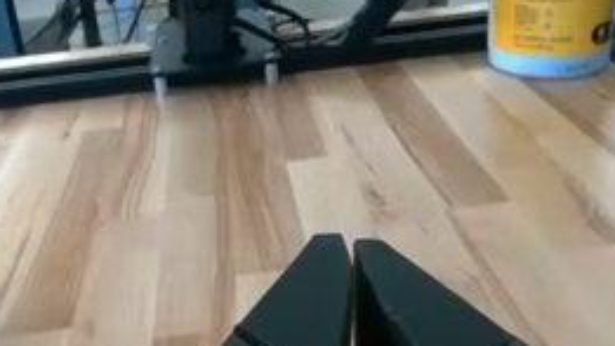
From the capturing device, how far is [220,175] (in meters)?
0.567

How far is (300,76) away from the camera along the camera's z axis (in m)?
0.760

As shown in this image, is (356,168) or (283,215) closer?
(283,215)

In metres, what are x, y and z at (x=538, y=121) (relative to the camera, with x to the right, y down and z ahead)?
(0.182, -0.041, 0.612)

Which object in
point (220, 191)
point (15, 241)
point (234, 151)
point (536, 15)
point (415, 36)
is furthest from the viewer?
point (415, 36)

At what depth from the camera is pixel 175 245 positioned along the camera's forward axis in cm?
47.7

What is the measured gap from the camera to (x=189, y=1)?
73.4 cm

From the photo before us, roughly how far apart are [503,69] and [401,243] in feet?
1.051

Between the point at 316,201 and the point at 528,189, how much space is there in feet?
0.460

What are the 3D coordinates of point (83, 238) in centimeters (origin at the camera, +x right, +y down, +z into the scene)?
(-14.7, 4.3, 49.6)

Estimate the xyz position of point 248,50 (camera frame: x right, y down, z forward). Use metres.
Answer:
(-0.061, -0.124, 0.770)

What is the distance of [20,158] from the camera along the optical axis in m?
0.626

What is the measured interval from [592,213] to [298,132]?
0.248 meters

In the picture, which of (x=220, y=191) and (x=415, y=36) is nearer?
(x=220, y=191)

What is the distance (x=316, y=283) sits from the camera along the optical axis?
0.089 metres

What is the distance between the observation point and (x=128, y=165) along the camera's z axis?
0.598 m

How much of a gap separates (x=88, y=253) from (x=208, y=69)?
0.311 meters

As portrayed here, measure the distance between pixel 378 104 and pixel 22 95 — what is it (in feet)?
1.170

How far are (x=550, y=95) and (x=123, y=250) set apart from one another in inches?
15.24

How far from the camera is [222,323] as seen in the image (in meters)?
0.402

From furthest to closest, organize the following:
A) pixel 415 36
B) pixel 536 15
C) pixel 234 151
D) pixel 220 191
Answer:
pixel 415 36 > pixel 536 15 > pixel 234 151 > pixel 220 191

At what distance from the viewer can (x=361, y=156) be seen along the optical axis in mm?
578

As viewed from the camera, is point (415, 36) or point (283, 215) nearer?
point (283, 215)
